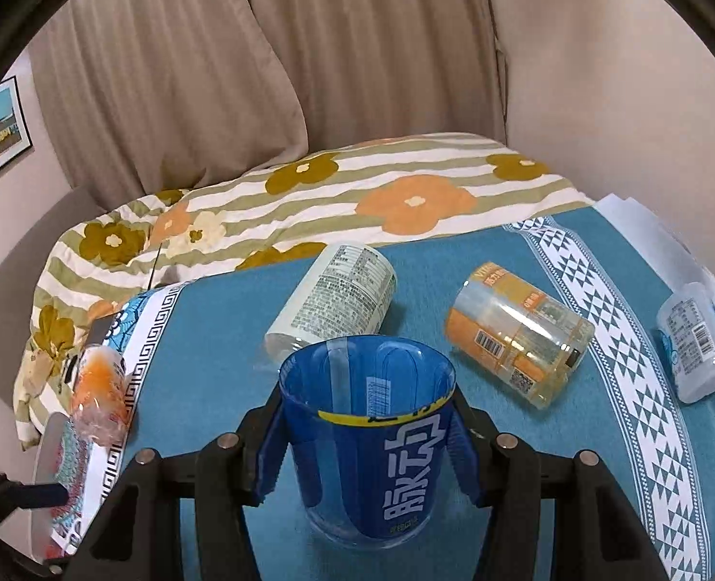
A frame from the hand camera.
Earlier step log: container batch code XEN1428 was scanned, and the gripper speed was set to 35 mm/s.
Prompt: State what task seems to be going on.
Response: A gripper is grasping or placing a blue plastic cup among other containers.

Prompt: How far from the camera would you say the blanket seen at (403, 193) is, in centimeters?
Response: 74.4

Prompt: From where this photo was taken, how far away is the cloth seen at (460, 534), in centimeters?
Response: 10.9

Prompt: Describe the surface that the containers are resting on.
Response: A blue cloth with patterned borders

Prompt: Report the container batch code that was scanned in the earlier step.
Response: XEN1428

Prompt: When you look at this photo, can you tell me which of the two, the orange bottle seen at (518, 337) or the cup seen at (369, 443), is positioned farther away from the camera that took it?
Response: orange bottle

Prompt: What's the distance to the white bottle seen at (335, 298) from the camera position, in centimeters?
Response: 16.8

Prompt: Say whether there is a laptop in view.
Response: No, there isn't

